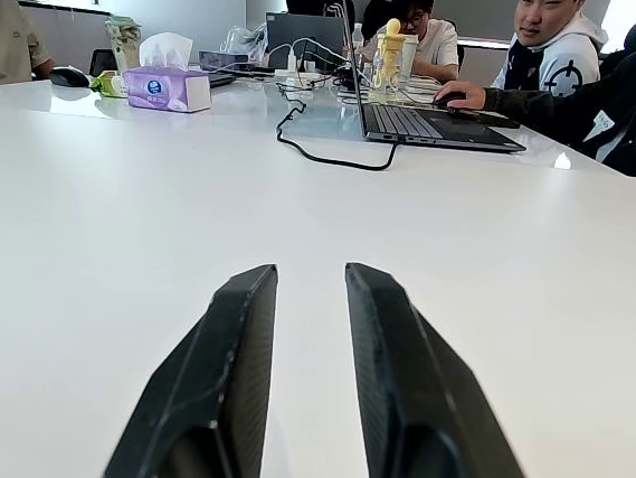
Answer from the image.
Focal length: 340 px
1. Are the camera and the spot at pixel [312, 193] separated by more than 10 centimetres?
yep
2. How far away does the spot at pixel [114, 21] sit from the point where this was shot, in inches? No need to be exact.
37 inches
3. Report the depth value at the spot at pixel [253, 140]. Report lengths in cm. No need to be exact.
49 centimetres
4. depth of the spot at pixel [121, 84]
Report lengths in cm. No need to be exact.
68 centimetres
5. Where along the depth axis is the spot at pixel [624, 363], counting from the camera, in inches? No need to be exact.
7 inches
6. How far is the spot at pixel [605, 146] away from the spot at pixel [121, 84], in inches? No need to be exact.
41 inches
